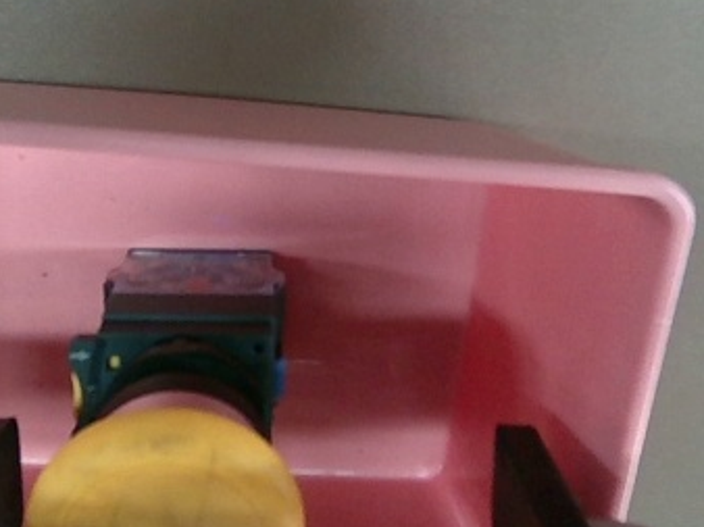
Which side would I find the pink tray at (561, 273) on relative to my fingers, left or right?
right
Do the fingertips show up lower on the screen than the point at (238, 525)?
no
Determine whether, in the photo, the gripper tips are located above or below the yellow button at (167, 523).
above
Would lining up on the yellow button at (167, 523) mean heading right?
no
